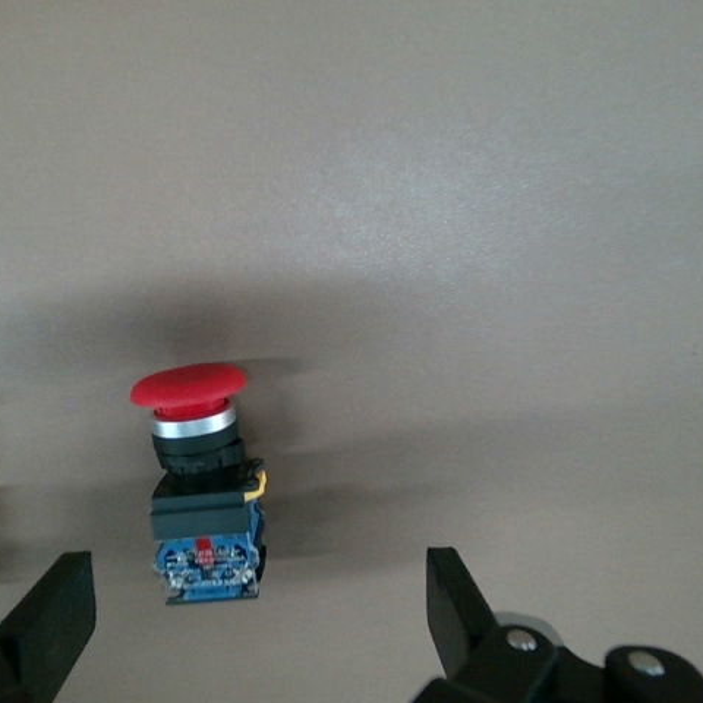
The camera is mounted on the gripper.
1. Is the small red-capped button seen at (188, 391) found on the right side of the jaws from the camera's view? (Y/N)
N
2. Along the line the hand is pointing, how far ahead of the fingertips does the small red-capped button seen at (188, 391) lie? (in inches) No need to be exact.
1 inch along the approach axis.
